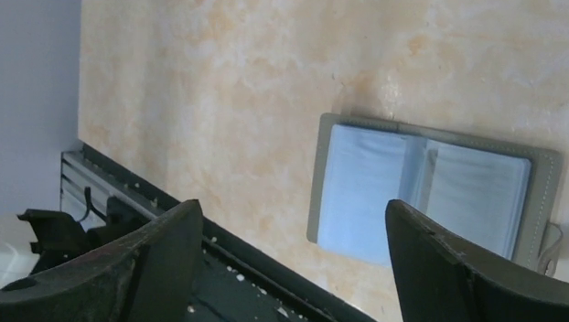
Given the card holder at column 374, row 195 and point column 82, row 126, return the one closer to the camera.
card holder at column 374, row 195

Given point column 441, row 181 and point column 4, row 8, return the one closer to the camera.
point column 441, row 181

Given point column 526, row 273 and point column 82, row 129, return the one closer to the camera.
point column 526, row 273

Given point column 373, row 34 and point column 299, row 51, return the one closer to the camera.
point column 373, row 34

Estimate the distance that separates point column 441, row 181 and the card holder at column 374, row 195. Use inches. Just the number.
1.9

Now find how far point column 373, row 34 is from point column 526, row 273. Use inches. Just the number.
9.4

